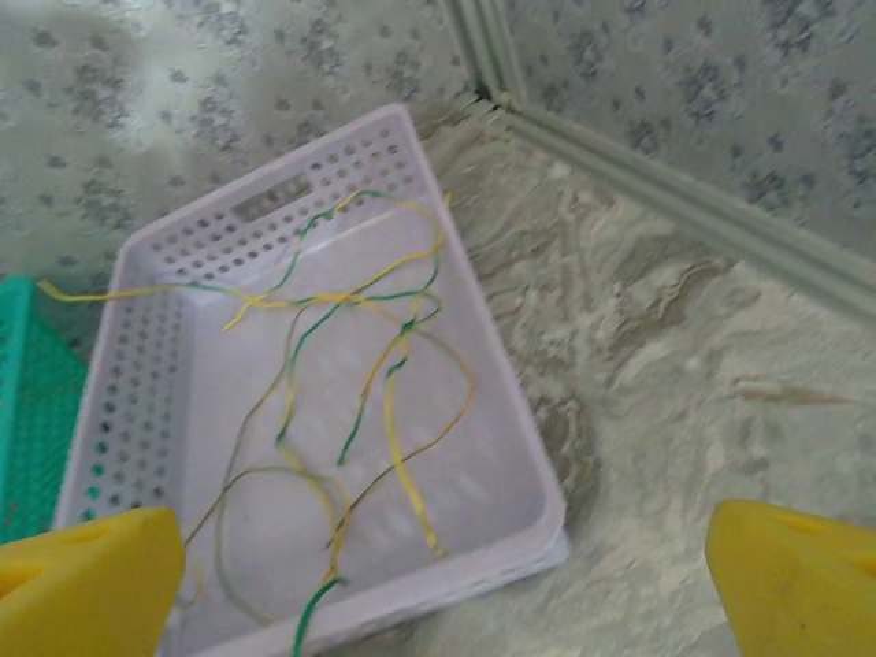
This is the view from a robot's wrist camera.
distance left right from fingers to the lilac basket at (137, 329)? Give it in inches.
Just about 8.8 in left.
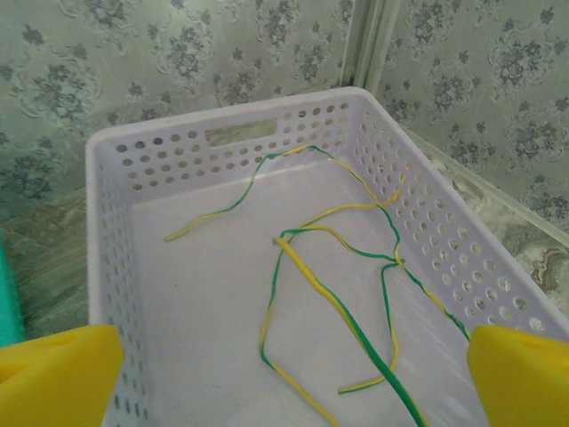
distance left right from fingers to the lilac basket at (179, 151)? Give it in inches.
Just about 4.1 in left.
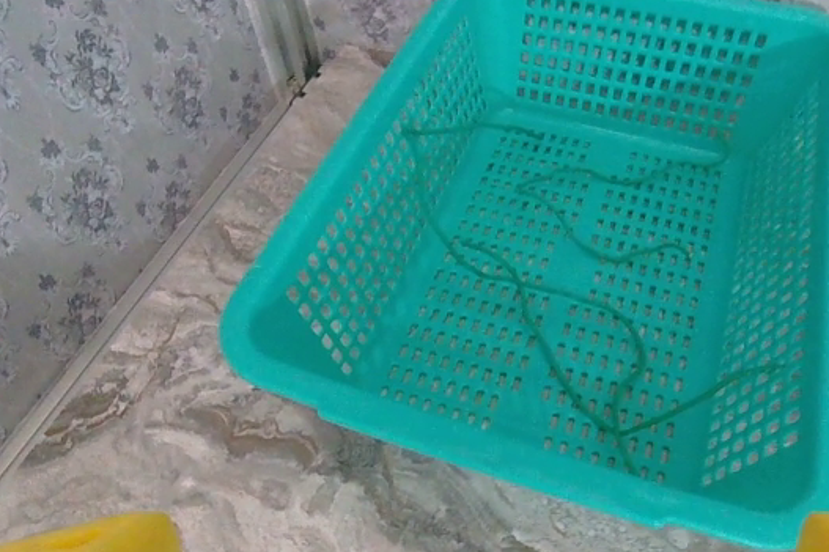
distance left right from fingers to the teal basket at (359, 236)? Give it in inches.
Just about 2.7 in left.
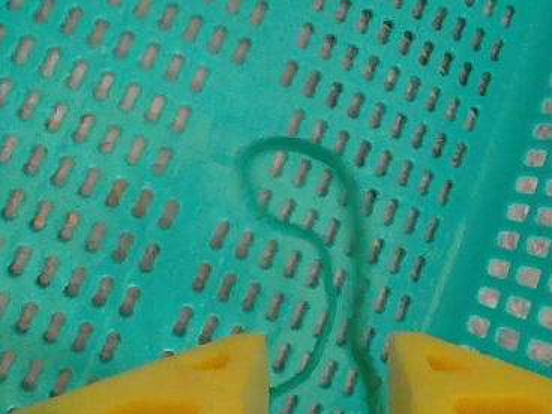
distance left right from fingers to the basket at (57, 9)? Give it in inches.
Just about 3.4 in left.
